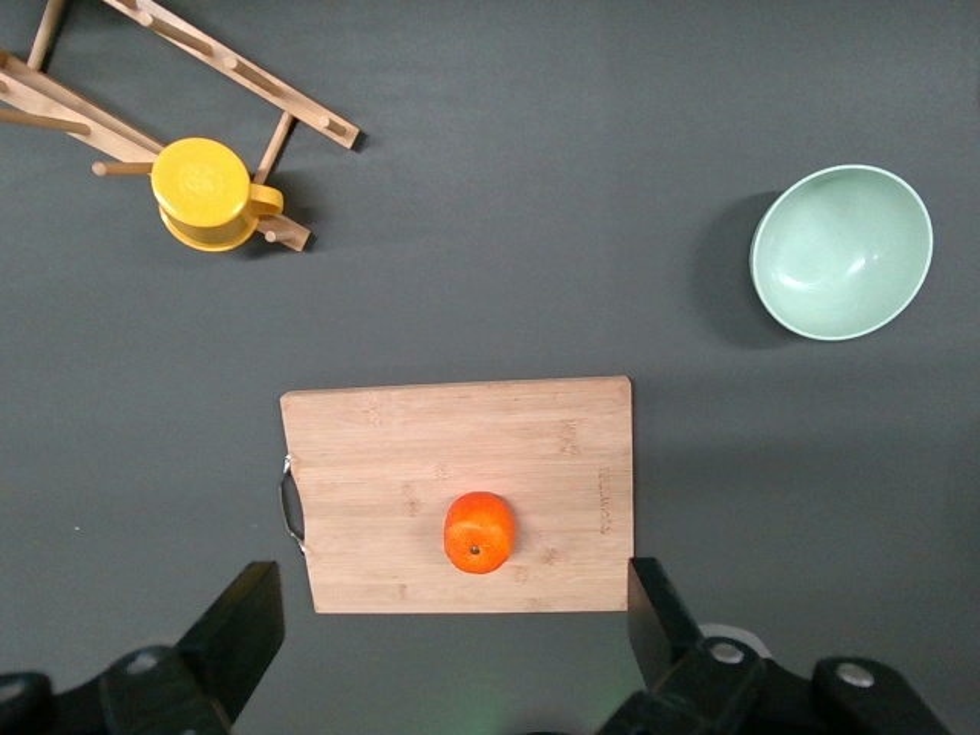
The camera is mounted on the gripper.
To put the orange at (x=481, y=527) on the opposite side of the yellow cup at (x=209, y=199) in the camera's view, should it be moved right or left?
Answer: Left
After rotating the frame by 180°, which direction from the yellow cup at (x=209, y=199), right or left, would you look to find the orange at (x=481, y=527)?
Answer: Left
